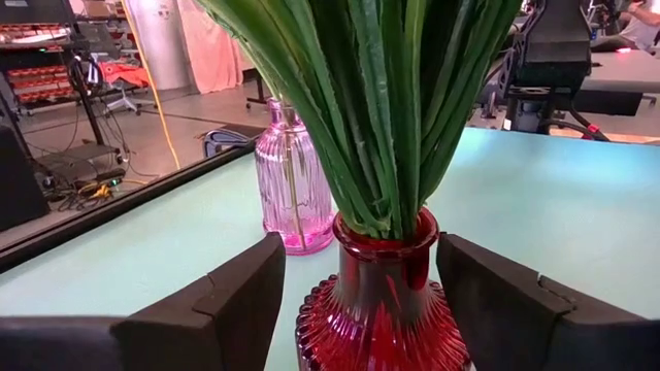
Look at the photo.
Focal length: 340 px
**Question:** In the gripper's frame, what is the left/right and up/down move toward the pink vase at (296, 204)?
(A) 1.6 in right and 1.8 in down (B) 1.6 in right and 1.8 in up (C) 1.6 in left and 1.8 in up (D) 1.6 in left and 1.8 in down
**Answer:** (D)

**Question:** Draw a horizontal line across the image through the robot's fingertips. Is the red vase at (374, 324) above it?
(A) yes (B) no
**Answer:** (B)

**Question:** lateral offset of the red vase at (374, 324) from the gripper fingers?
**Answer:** 0.1 in right

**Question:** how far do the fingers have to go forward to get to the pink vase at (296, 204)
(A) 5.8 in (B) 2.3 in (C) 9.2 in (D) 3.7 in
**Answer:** (A)

